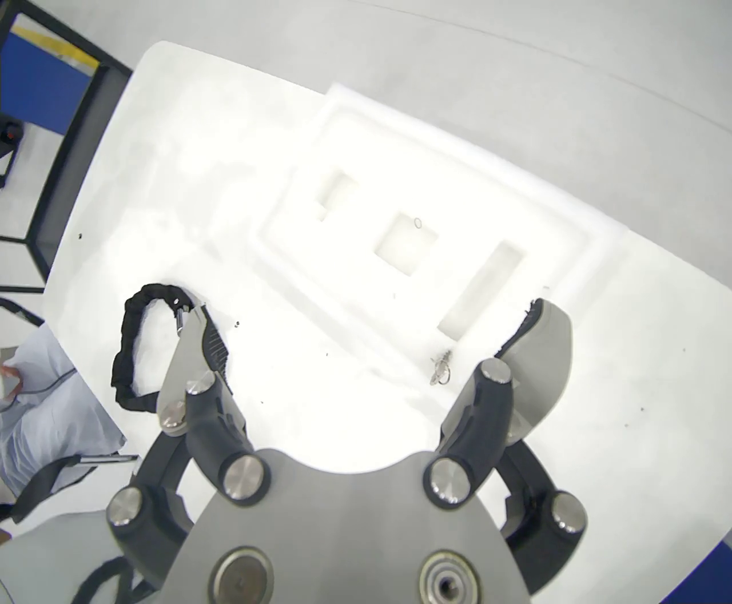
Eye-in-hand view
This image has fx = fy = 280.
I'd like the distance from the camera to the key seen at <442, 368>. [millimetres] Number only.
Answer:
245
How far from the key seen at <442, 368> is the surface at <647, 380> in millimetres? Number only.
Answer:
183
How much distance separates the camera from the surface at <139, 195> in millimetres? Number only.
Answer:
432
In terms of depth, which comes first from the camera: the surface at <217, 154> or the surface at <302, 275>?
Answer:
surface at <302, 275>
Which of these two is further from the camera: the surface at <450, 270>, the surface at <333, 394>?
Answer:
surface at <333, 394>
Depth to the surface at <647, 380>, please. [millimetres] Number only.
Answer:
219
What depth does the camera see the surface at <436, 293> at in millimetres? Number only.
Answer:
252
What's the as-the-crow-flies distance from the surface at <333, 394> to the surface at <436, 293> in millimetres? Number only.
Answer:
166
